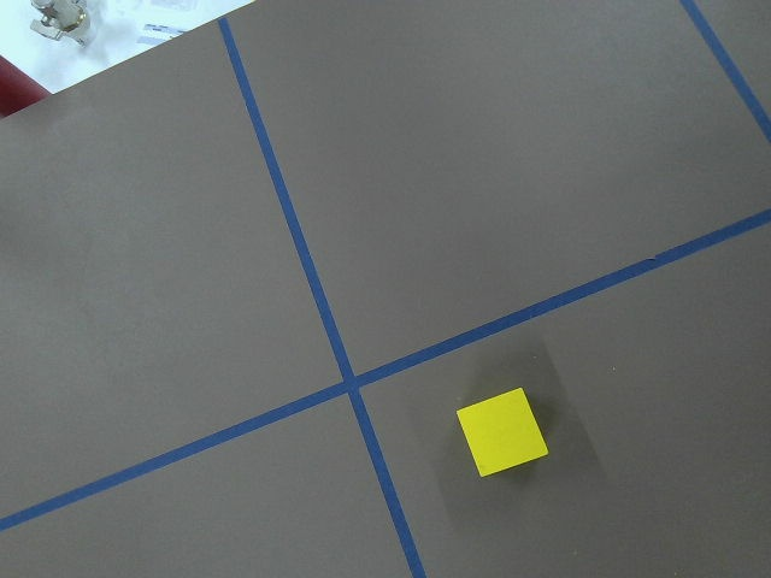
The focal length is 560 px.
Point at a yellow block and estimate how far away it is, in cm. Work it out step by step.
Location: (504, 438)
Opposite edges: (490, 399), (514, 465)
Apparent size = sqrt((514 - 490)^2 + (465 - 399)^2) = 70 px
Physical size: about 4.8 cm
Depth = focal length * physical size / apparent size = 560 * 4.8 / 70 = 38.4 cm
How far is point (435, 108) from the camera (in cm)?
51.4
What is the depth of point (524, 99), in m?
0.501
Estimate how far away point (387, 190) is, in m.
0.504
